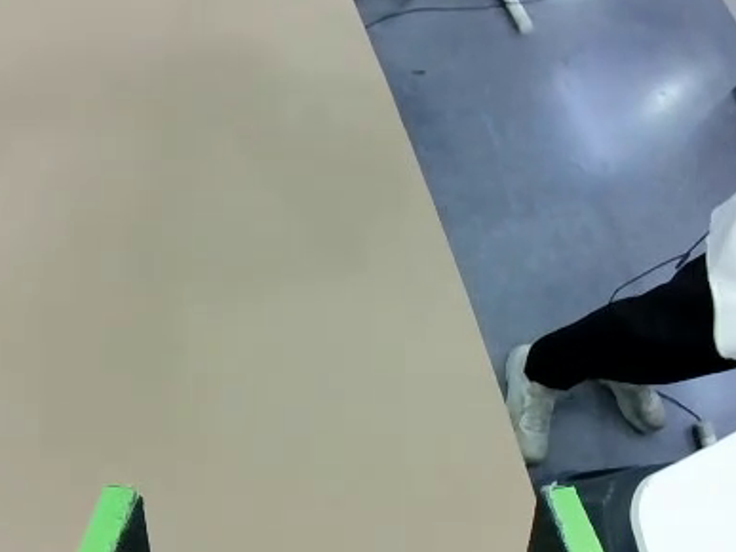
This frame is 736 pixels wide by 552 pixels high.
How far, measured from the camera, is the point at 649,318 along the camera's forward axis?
4.052 feet

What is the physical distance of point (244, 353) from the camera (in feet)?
2.066

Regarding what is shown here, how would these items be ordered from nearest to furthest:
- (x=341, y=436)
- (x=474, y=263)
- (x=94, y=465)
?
(x=94, y=465) < (x=341, y=436) < (x=474, y=263)

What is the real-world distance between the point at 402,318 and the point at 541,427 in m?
1.099

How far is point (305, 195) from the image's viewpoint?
0.720 m

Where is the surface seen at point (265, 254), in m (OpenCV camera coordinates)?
(-0.101, -0.022, 0.677)

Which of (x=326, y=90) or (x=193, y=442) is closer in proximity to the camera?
(x=193, y=442)

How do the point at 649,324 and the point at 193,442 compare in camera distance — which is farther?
the point at 649,324

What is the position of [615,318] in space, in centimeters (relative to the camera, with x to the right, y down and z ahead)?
(49.8, 8.0, 132.7)

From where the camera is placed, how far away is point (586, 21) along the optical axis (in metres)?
2.528

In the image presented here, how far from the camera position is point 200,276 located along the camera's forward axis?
0.644 m

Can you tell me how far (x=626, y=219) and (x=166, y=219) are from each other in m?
1.814

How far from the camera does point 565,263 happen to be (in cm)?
197.0

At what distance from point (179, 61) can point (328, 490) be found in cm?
49.1

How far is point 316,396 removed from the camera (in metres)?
0.635

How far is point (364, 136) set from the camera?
778mm

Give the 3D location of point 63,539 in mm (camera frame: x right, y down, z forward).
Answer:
(-254, 220, 510)

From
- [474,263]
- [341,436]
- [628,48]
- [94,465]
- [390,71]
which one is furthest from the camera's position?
[628,48]

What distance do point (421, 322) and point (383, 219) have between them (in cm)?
11.9

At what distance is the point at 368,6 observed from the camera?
7.054ft

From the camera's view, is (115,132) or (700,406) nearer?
(115,132)

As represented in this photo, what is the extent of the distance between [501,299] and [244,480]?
135.1 centimetres

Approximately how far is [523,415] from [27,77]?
4.508ft
